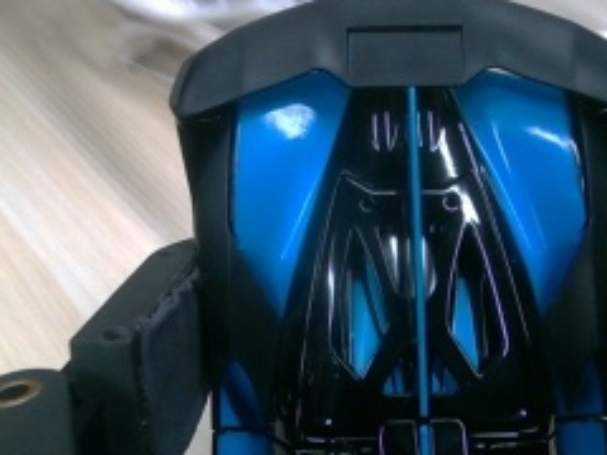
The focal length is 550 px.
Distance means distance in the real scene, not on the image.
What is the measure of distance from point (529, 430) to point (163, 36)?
0.708 ft

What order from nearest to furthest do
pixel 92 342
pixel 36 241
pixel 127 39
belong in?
pixel 92 342, pixel 36 241, pixel 127 39

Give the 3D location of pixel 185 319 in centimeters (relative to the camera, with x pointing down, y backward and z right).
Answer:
(1.3, -8.0, -1.7)

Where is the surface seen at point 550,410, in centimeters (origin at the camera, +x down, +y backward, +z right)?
(2.6, -7.4, 3.5)

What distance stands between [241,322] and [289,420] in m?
0.016

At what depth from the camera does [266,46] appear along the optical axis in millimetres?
80

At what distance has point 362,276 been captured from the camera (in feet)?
0.253

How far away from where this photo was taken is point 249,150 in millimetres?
79

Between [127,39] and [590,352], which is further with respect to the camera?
[127,39]

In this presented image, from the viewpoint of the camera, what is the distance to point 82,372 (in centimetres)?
6.7

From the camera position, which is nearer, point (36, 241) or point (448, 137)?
point (448, 137)

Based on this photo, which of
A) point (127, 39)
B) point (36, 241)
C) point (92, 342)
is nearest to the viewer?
point (92, 342)

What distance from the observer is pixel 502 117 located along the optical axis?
2.95 inches

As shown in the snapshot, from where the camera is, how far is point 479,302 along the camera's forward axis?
0.075m

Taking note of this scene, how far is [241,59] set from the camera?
8.1cm

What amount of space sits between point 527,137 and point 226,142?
0.140 feet

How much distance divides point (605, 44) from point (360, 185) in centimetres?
4.1

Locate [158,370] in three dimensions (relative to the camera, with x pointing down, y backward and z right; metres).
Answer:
(0.018, -0.072, -0.019)

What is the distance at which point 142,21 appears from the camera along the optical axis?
24.3 cm

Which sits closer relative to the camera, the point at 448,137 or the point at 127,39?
the point at 448,137

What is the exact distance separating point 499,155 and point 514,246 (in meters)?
0.013

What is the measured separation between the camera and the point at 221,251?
0.081m
